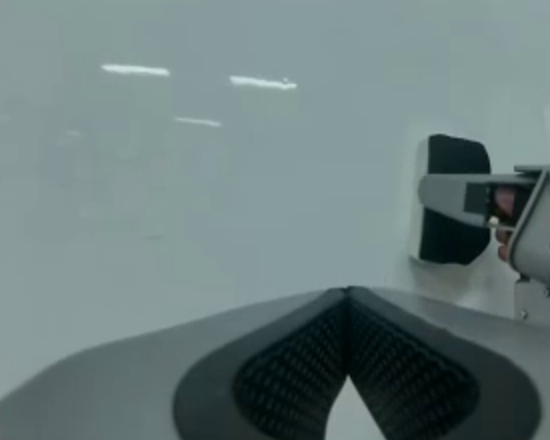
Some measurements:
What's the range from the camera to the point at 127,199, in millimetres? approximately 237 millimetres
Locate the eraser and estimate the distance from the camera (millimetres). 459,237, 228 millimetres
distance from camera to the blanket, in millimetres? not in the image
